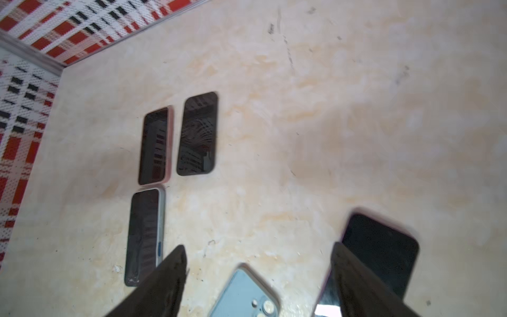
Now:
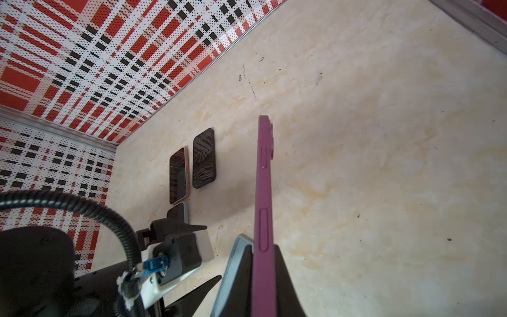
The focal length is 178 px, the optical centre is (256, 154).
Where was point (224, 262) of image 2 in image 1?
[212, 294]
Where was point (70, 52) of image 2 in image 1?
out of view
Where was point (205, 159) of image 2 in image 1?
[200, 137]
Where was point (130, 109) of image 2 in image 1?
[87, 19]
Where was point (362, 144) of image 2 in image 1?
[454, 201]
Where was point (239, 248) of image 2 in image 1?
[237, 282]
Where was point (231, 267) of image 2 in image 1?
[220, 304]
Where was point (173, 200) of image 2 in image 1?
[142, 178]
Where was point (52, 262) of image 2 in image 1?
moved
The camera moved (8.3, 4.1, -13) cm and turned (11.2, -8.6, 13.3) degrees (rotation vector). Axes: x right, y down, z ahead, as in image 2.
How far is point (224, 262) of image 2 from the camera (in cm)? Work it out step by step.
In image 1: (212, 294)
Lens distortion: small, but non-square pixels can throw off triangulation
Depth by eye ≈ 34.8 cm
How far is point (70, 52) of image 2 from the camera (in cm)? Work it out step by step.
In image 1: out of view, so can't triangulate
Depth by eye ≈ 55.0 cm
